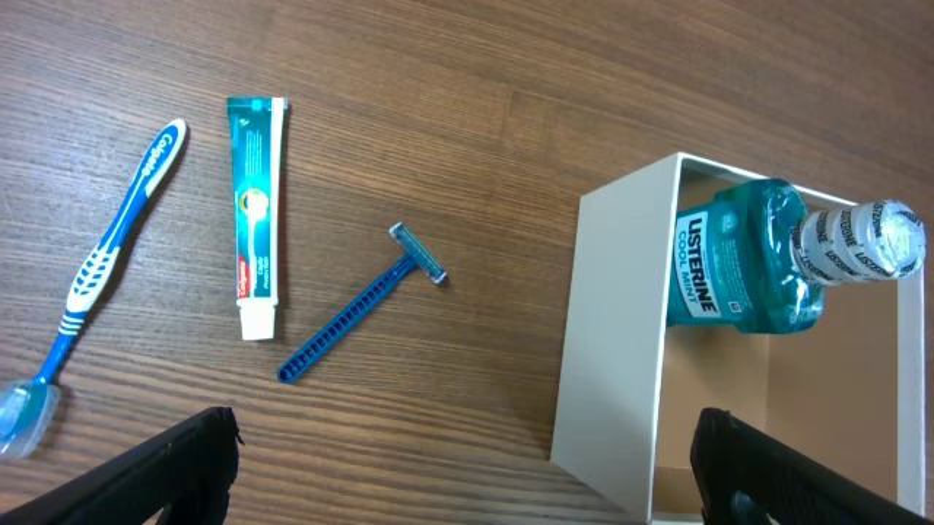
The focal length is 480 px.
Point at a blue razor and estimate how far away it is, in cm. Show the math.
Pixel: (416, 260)
Opposite edges: (288, 383), (423, 247)
Span in pixels = sqrt((423 - 288)**2 + (383 - 247)**2) = 192 px
Physical span ~ 10.9 cm
Distance = focal length * physical span / span in pixels = 480 * 10.9 / 192 = 27.2 cm
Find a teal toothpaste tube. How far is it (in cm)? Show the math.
Pixel: (254, 111)
Opposite edges: (257, 98), (257, 339)
Span in pixels = 339 - 98 = 241 px
Physical span ~ 14.1 cm
Distance = focal length * physical span / span in pixels = 480 * 14.1 / 241 = 28.1 cm
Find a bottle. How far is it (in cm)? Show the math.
Pixel: (761, 254)
Opposite edges: (791, 331), (803, 199)
Span in pixels = sqrt((803 - 791)**2 + (331 - 199)**2) = 133 px
Physical span ~ 6.2 cm
Distance = focal length * physical span / span in pixels = 480 * 6.2 / 133 = 22.4 cm
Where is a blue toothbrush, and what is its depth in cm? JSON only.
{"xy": [26, 395], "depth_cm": 22.8}
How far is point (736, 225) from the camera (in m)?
0.228
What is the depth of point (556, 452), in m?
0.308
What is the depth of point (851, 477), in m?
0.301
